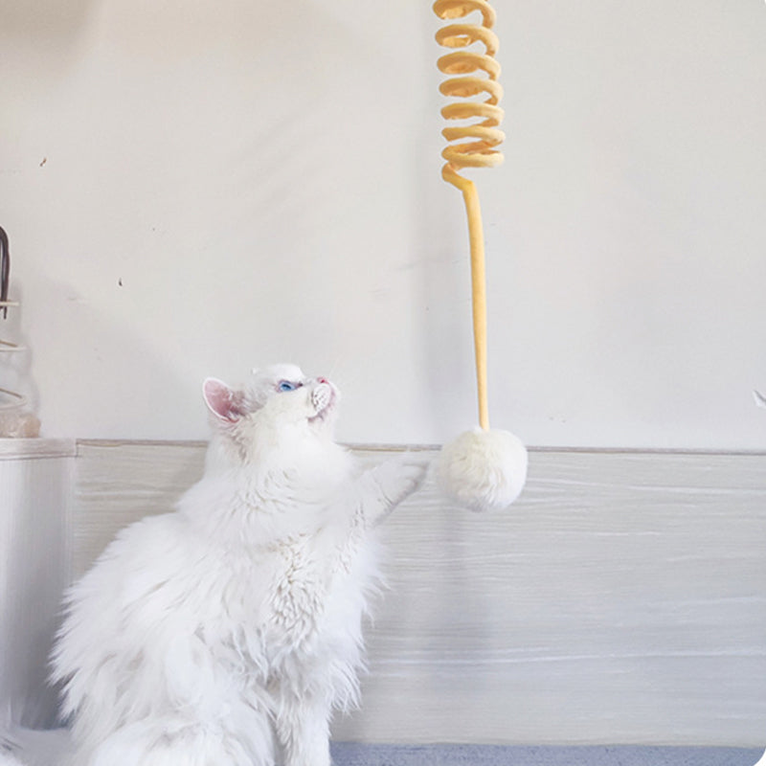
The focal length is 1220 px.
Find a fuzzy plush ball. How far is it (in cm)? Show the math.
Position in the image: (483, 469)
Opposite edges: (437, 475), (527, 462)
Size in pixels = √((527 − 437)² + (475 − 462)²) = 91 px
Actual size ≈ 7.8 cm
Distance = focal length × actual size / size in pixels = 1220 × 7.8 / 91 = 104.6 cm
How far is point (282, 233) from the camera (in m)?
1.369
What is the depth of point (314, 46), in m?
1.373
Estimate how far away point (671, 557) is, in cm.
132.8
